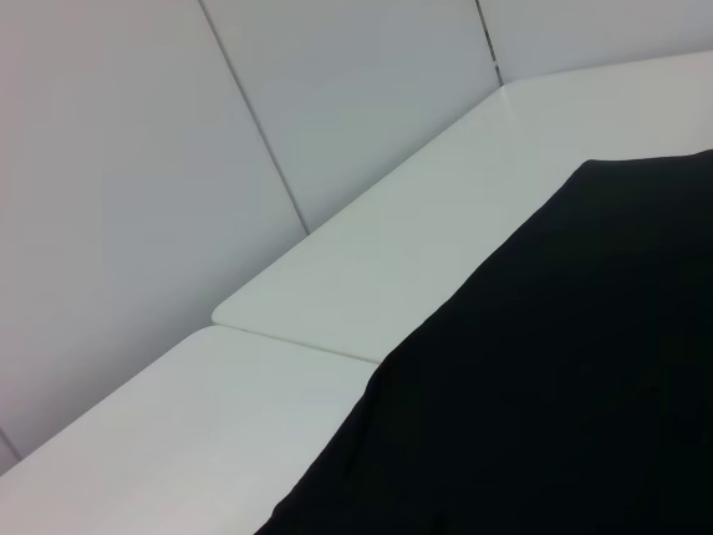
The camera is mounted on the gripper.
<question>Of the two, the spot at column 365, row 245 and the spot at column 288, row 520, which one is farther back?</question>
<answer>spot at column 365, row 245</answer>
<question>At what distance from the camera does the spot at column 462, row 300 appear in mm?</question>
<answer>620</answer>
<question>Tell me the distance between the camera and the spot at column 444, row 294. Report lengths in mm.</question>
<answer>644</answer>
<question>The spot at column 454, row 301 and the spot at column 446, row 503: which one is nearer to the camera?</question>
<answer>spot at column 446, row 503</answer>
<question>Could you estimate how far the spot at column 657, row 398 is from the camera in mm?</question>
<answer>437</answer>
